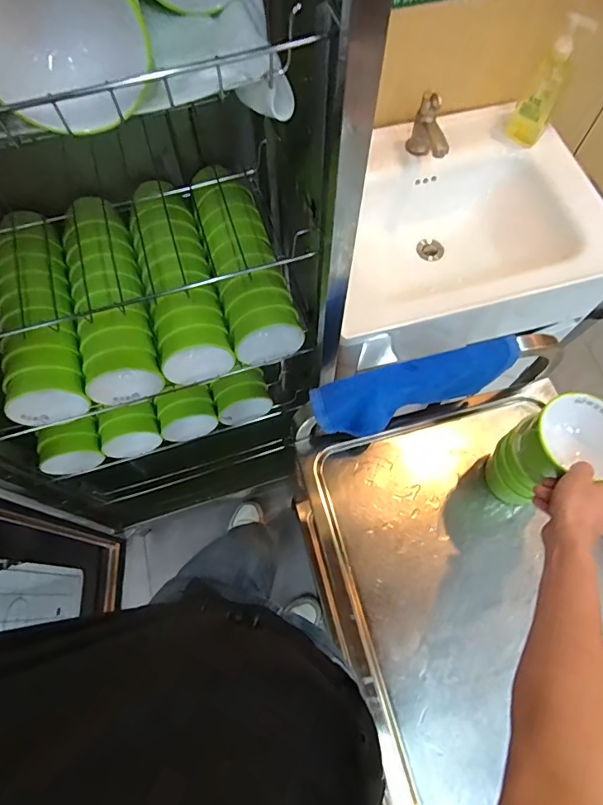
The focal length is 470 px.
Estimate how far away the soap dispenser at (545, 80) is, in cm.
85.8
